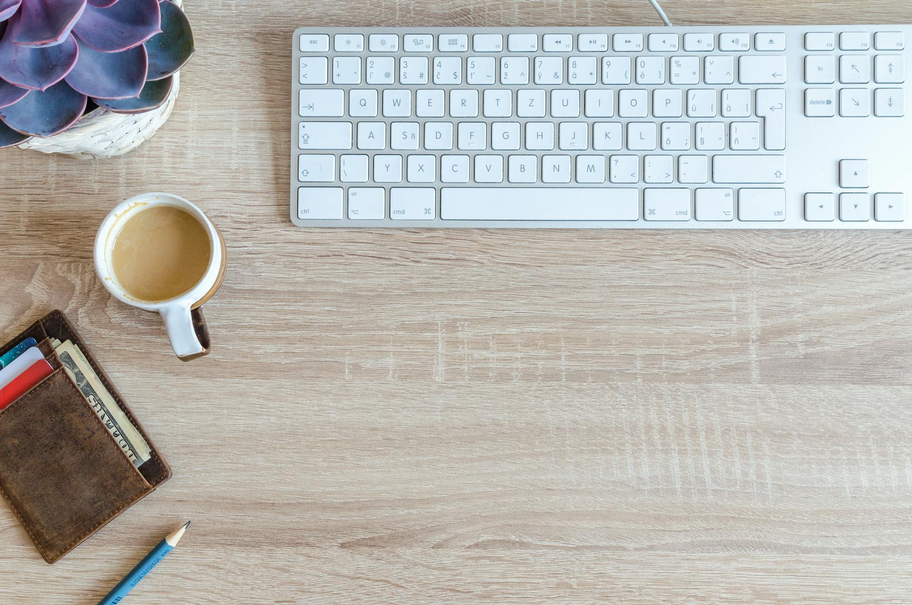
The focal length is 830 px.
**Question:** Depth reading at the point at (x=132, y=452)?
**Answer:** 461 mm

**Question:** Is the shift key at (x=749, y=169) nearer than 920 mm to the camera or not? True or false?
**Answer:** true

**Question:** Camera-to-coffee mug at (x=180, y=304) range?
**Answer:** 428 mm

